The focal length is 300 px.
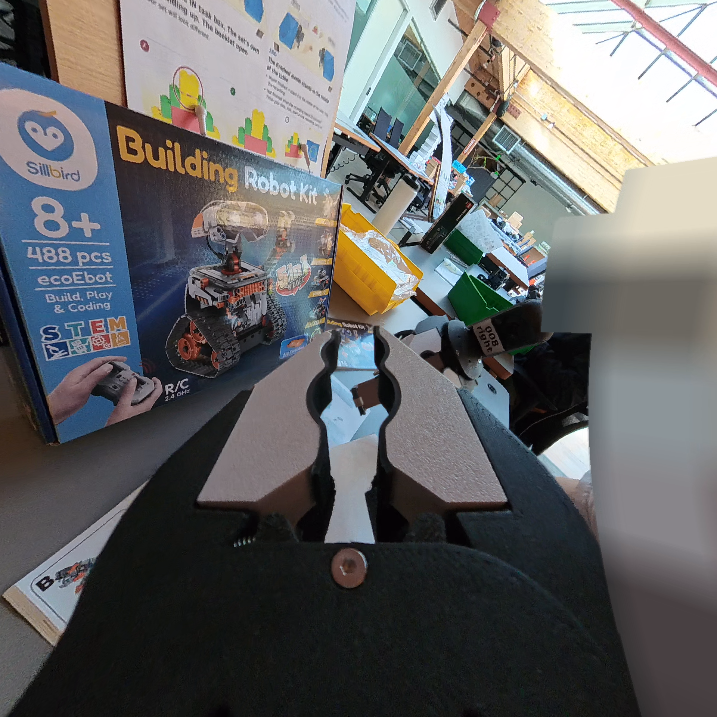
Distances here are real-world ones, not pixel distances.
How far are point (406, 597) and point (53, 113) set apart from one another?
0.269m

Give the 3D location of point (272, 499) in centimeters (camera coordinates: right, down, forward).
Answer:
(-1.9, 3.1, 6.5)

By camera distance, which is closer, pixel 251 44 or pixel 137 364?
pixel 137 364

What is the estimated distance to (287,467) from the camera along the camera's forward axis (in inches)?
2.80

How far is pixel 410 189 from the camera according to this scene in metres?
0.963

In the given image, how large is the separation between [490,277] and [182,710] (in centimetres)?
180.1

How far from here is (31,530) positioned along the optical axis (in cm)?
20.3

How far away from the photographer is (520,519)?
60 mm

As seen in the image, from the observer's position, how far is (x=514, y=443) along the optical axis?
7.7cm

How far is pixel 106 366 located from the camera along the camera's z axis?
22.6cm

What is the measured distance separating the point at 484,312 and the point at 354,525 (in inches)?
31.12

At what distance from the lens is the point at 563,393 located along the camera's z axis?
113.2 cm

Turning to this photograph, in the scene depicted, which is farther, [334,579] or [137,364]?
[137,364]

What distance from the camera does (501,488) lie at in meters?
0.066

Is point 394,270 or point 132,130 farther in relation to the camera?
point 394,270

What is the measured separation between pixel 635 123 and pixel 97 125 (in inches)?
278.99

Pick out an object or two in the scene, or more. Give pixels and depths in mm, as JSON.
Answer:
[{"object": "worktop", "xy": [77, 485], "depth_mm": 230}, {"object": "printed card", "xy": [46, 597], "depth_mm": 189}]

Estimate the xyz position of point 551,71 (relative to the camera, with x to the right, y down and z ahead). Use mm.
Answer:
(3016, -4491, 4713)
